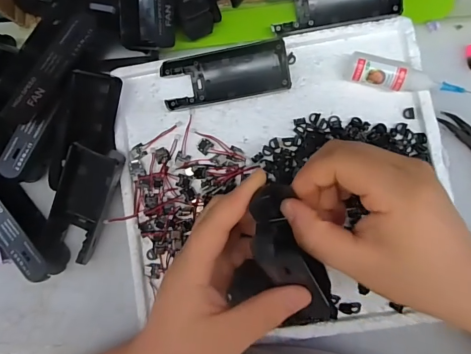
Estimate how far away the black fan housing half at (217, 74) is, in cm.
33.8
